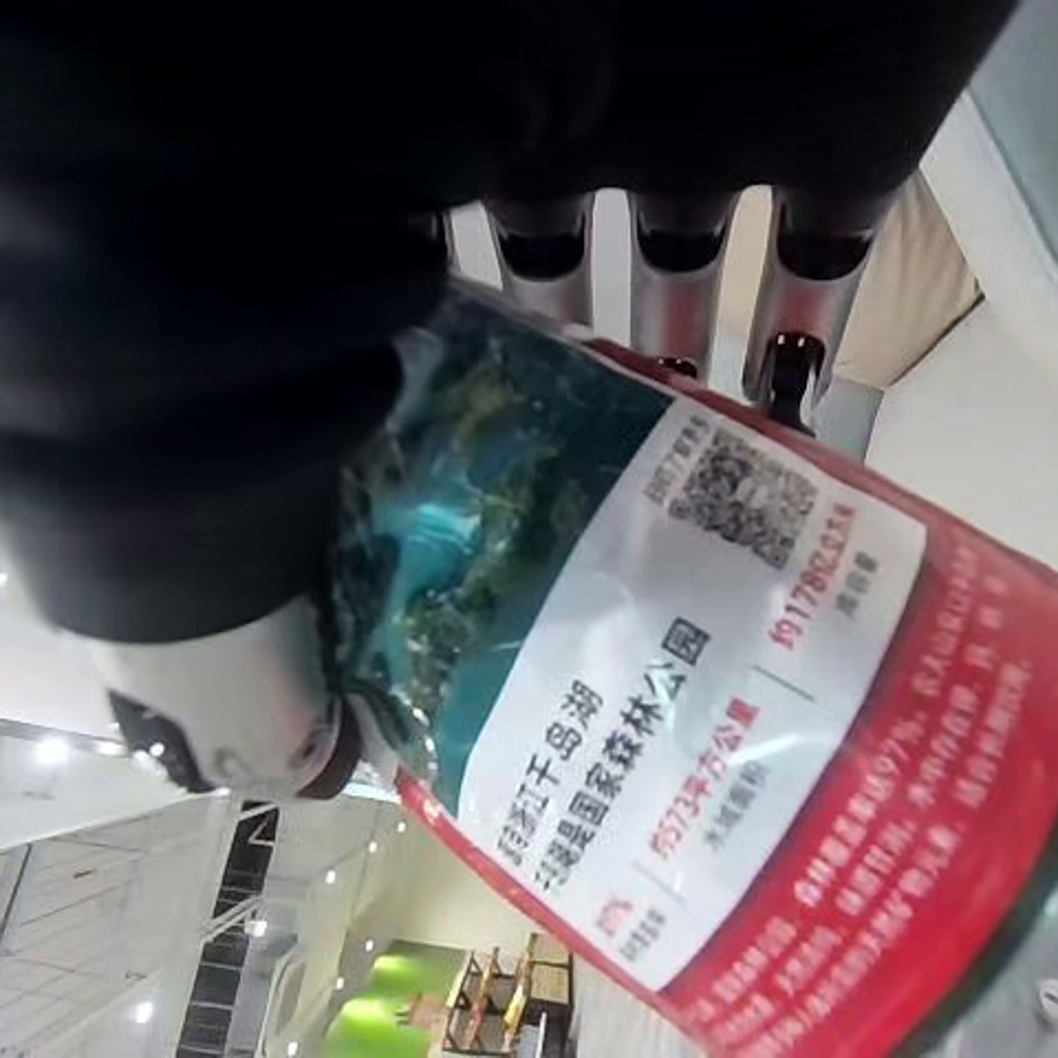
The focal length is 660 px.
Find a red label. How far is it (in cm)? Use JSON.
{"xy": [796, 726], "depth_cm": 6.3}
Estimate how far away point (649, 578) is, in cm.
6.7
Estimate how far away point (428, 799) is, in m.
0.08
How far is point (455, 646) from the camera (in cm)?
7.0
